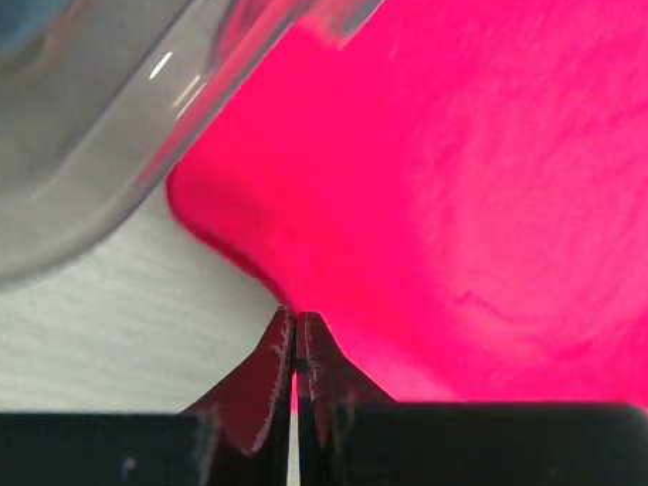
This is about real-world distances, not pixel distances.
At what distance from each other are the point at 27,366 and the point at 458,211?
0.216m

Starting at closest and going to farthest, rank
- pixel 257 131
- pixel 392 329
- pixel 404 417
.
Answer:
1. pixel 404 417
2. pixel 257 131
3. pixel 392 329

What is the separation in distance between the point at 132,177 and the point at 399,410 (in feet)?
0.607

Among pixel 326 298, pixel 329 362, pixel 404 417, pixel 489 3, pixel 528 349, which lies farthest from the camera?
pixel 528 349

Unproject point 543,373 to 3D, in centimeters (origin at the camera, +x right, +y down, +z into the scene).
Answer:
(17.1, 10.1, 43.4)

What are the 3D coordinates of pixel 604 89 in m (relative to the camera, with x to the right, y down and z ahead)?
(0.156, -0.085, 0.312)

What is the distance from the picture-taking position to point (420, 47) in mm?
237

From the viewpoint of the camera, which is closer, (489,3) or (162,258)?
(162,258)

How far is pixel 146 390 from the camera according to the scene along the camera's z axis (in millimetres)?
249

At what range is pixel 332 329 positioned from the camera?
0.945 ft

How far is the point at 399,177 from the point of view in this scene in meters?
0.265

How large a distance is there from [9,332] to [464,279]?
9.28 inches

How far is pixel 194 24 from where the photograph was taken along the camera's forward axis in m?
0.188

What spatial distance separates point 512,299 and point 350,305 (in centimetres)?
13.4

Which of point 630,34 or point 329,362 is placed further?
point 630,34

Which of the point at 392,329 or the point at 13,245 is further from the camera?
the point at 392,329

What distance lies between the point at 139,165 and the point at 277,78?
0.199 ft

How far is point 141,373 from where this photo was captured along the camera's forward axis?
0.796ft

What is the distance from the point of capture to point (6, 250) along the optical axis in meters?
0.190

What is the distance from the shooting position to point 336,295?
27.9 centimetres

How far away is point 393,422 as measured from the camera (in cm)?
3.4

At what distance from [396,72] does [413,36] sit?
0.053ft

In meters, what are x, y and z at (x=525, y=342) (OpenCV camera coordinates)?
(0.143, 0.071, 0.399)
